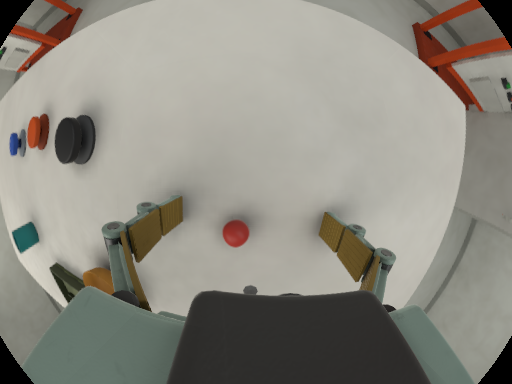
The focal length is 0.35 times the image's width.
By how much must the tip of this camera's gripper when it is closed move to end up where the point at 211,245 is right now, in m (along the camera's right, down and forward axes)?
(-0.052, 0.039, 0.007)

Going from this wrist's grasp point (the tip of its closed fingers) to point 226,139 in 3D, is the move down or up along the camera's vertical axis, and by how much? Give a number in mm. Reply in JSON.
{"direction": "up", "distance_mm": 84}

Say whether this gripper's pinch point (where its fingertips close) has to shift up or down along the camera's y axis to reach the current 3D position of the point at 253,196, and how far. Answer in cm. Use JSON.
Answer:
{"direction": "up", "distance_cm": 2.3}

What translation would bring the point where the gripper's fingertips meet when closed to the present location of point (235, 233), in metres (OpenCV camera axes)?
(-0.017, 0.014, -0.028)

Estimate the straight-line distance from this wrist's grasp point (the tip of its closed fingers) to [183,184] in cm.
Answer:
8.8

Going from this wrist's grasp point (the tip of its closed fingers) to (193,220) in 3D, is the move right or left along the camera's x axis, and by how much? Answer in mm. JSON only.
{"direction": "left", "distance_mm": 71}

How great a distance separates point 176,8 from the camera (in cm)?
12.8

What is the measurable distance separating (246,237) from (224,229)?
0.080ft

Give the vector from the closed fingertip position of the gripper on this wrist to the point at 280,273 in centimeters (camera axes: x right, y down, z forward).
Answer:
(3.7, 8.4, 2.1)

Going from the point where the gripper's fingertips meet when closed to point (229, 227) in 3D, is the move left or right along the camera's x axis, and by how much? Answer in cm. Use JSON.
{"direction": "left", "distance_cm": 2.4}

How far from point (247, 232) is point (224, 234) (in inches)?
0.95

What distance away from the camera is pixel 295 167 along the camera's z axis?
0.619 feet

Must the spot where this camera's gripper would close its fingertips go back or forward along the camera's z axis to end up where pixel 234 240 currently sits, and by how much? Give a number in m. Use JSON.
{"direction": "back", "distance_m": 0.028}

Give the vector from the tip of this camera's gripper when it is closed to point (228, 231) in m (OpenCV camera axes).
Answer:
(-0.025, 0.012, -0.027)

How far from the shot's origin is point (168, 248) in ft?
0.694

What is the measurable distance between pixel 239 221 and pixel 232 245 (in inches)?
1.06

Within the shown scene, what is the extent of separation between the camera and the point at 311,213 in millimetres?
203

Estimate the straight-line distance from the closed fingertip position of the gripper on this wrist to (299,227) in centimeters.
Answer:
5.8

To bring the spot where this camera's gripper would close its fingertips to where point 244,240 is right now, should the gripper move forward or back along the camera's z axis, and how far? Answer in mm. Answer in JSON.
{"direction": "back", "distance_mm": 25}

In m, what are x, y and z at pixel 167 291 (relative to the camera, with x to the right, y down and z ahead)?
(-0.145, 0.163, 0.233)
